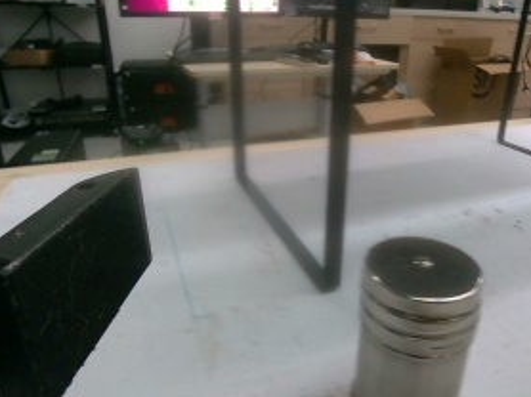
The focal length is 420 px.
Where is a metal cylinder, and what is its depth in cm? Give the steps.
Pixel: (417, 321)
Edge pixels: (361, 314), (475, 325)
Apparent span = √((475 − 361)² + (325 − 314)²) = 115 px
Actual span ≈ 3.7 cm
Depth = focal length × actual span ÷ apparent span = 420 × 3.7 ÷ 115 = 13.5 cm
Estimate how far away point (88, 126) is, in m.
2.576
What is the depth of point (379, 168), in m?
0.448
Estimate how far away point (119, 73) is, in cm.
255.3
